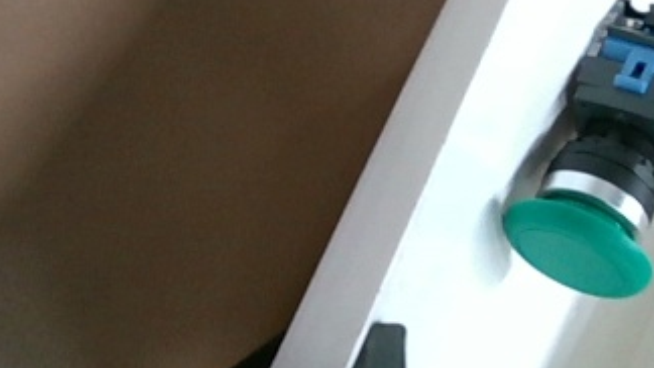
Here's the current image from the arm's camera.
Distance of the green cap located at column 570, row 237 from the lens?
198 mm from the camera.

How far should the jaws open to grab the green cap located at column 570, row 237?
Probably around 39 mm.

